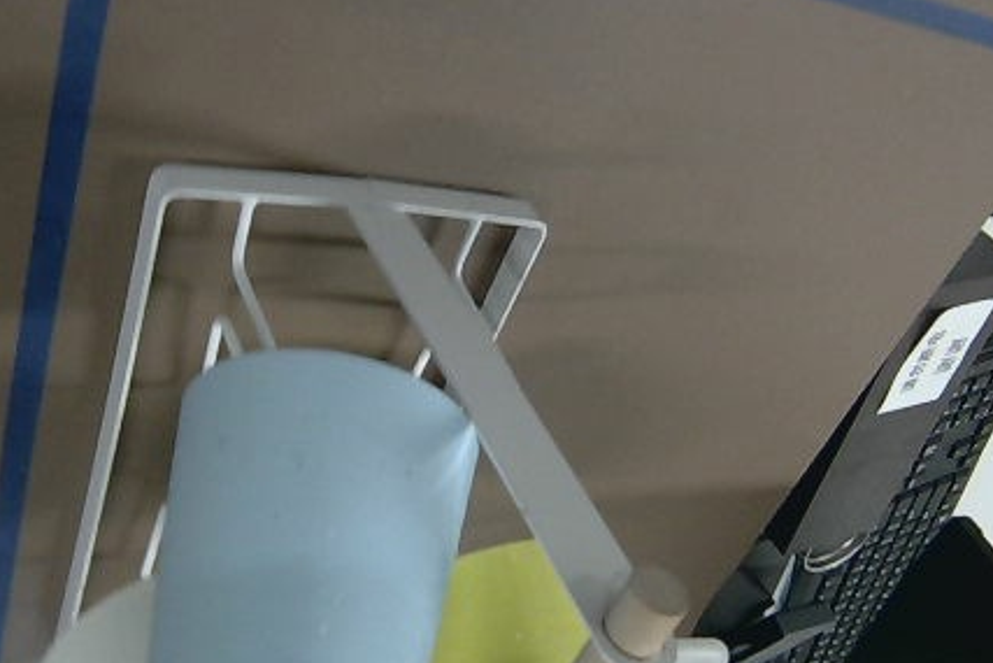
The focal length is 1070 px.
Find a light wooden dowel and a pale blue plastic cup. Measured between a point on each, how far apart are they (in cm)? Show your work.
Light wooden dowel: at (645, 612), depth ≈ 21.7 cm
Pale blue plastic cup: at (326, 466), depth ≈ 23.8 cm
Offset across the image ≈ 7.2 cm
Depth offset = 23.8 - 21.7 = 2.1 cm
Distance = √(offset across the image² + depth offset²) = √(7.2² + 2.1²) = 7.5 cm
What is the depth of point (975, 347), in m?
0.640
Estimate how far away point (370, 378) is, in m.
0.246
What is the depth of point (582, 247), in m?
0.395
